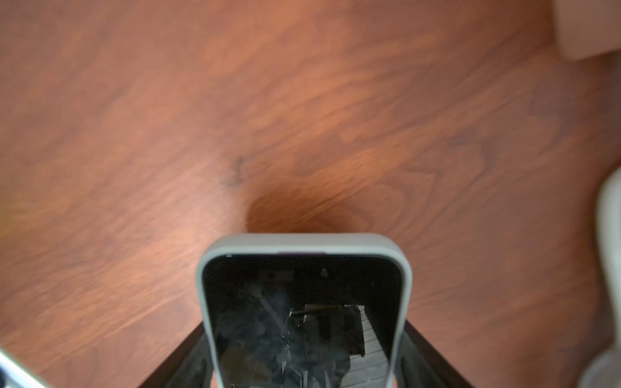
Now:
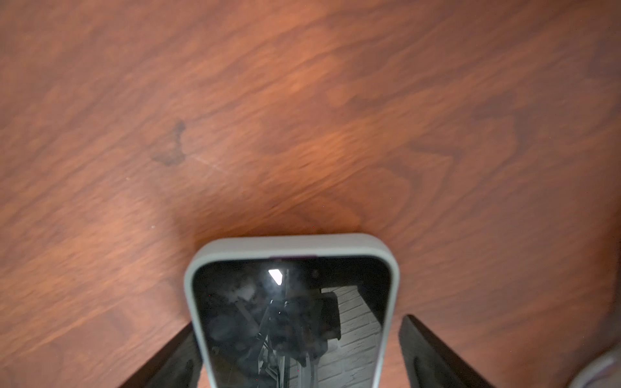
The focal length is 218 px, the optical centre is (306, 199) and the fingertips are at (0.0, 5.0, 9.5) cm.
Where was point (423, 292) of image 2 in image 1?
[424, 285]
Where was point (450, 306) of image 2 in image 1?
[450, 298]
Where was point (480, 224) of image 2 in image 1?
[465, 226]
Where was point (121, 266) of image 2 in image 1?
[190, 262]
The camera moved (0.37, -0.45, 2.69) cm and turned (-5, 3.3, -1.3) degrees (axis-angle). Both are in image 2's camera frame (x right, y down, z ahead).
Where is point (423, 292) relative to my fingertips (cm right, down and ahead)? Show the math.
Match in image 1: (424, 285)
Lens distortion: small
With the camera's turn undone = (424, 285) rotated by (5, -3.3, 1.3) degrees = (403, 264)
Parallax in y = 264 − 292 = -28 px
Pixels from centre = 264 − 199 = 65 px
Depth = (focal length × move down − pixels from centre × move ahead) ÷ parallax = (218 × (-0.45) − 65 × 2.69) ÷ (-28) = (-98.1 − 174.85) ÷ (-28) = -272.95 ÷ (-28) = 9.7 cm
Right of the camera ≈ 5.3 cm
Down from the camera ≈ 3.9 cm
Offset = (right, down, depth) − fingertips = (5.3, 3.9, 9.7) − (0.0, 5.0, 9.5) = (5.3, -1.1, 0.2) cm
If I closed now, would that point be between the fingertips? no
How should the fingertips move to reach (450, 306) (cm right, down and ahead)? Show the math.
Match in image 1: (450, 298)
Lens distortion: small
With the camera's turn undone = (450, 298) rotated by (5, -3.3, 1.3) degrees = (426, 276)
Parallax in y = 276 − 306 = -30 px
Pixels from centre = 276 − 199 = 77 px
Depth = (focal length × move down − pixels from centre × move ahead) ÷ parallax = (218 × (-0.45) − 77 × 2.69) ÷ (-30) = (-98.1 − 207.13) ÷ (-30) = -305.23 ÷ (-30) = 10.2 cm
Right of the camera ≈ 6.7 cm
Down from the camera ≈ 4.7 cm
Offset = (right, down, depth) − fingertips = (6.7, 4.7, 10.2) − (0.0, 5.0, 9.5) = (6.7, -0.3, 0.7) cm
If I closed now, would that point be between the fingertips? no
